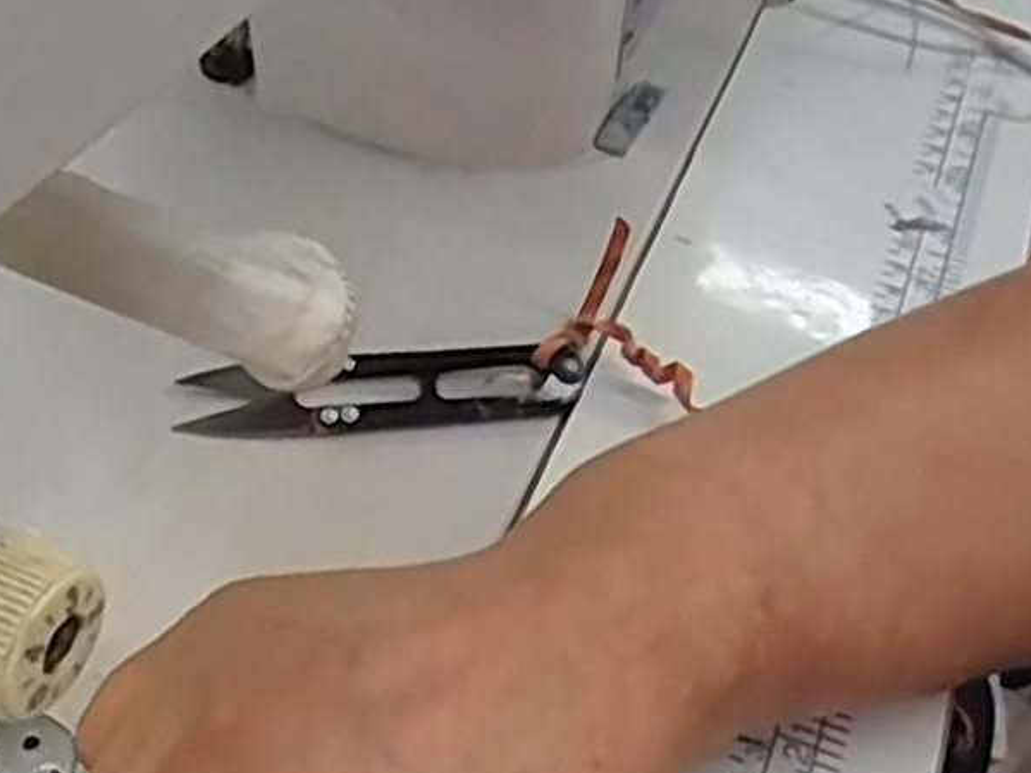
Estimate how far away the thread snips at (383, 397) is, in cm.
32.1
